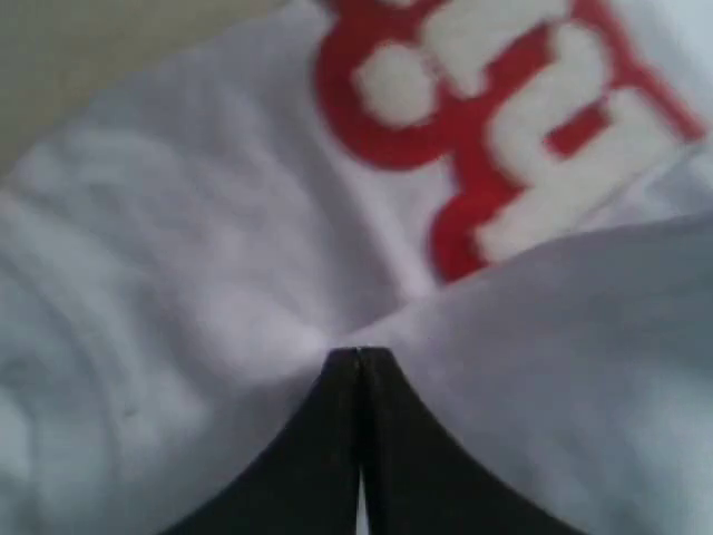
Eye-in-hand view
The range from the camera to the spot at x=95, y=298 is 131 mm.
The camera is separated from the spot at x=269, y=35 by 141 mm.
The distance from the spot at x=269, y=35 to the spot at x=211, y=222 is 50 mm.
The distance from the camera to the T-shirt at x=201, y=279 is 133 mm.
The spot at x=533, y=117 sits 150 mm from the camera.
